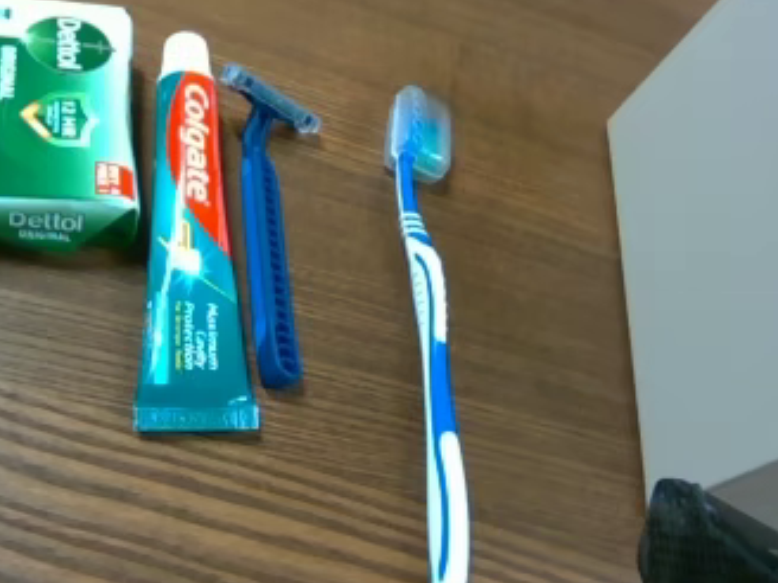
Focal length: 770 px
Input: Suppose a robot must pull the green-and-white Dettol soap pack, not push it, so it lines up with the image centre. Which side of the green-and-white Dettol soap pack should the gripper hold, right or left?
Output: right
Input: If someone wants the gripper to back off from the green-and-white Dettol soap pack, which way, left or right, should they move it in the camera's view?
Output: right
